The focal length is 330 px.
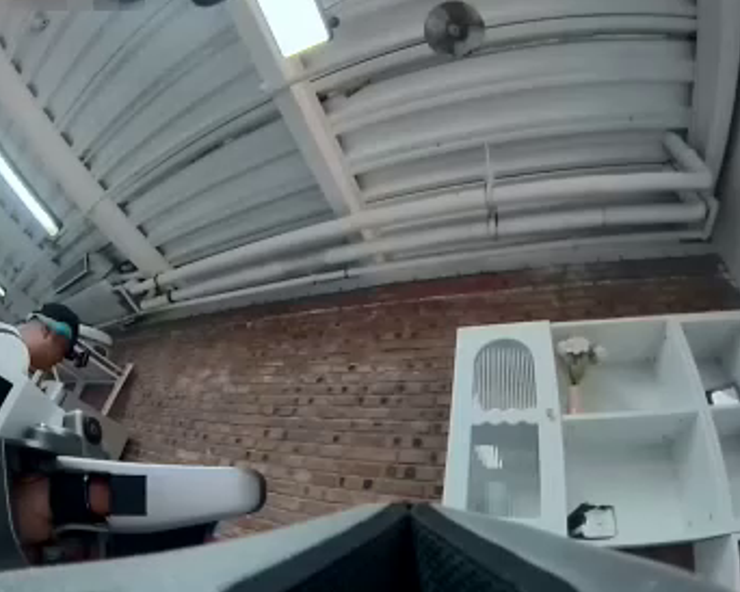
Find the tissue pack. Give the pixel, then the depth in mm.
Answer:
(596, 521), 526 mm

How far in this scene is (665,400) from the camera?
0.775 m

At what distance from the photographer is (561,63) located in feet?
3.896

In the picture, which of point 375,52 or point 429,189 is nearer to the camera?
point 375,52

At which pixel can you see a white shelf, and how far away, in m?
[639,426], 0.682 m

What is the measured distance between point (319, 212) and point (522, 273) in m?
1.356

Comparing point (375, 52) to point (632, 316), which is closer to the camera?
point (632, 316)

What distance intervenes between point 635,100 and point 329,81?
1.490 m

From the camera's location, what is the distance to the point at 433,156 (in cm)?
171.3

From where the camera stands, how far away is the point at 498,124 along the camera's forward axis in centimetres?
147.7

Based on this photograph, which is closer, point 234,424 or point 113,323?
point 234,424

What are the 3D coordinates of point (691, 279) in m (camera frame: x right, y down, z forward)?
(1.520, -0.127, 1.136)

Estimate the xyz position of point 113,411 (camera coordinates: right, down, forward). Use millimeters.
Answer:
(-2219, 912, 2355)

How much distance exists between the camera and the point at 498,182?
1490mm

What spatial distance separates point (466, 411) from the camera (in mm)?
870

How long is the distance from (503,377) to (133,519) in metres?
0.955

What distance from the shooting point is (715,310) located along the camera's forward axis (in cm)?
98.8

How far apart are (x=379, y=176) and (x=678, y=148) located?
1.586 metres

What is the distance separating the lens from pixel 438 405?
1282mm
